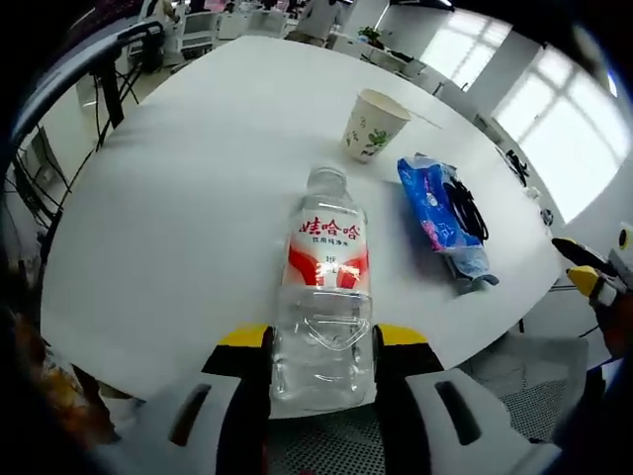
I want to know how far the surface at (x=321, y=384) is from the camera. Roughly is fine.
The camera is 3 in from the surface at (x=321, y=384).

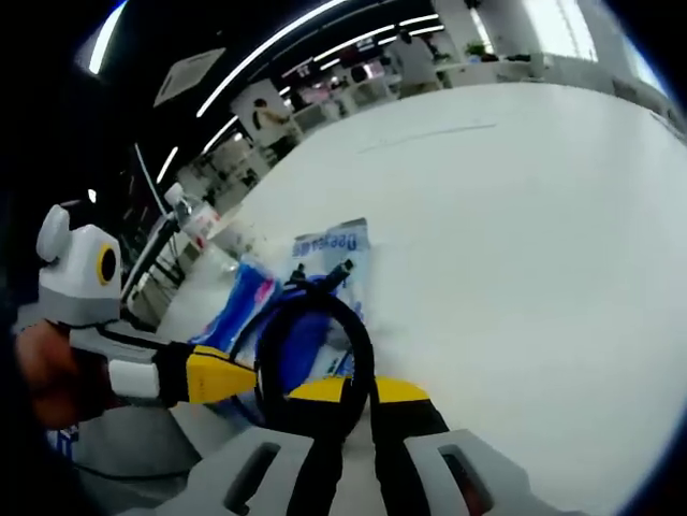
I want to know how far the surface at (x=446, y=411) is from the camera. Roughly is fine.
The camera is 4 in from the surface at (x=446, y=411).

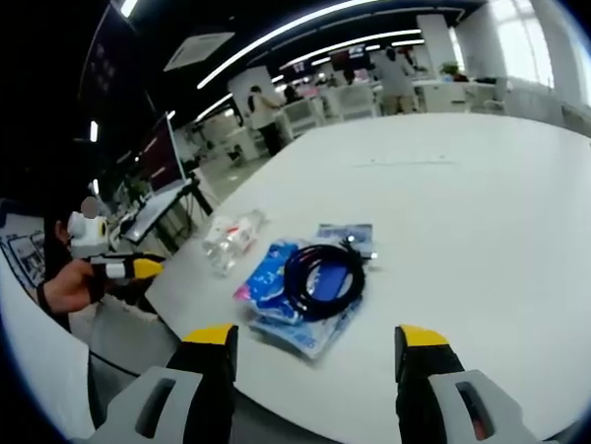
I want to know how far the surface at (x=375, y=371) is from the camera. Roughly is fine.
The camera is 7 in from the surface at (x=375, y=371).

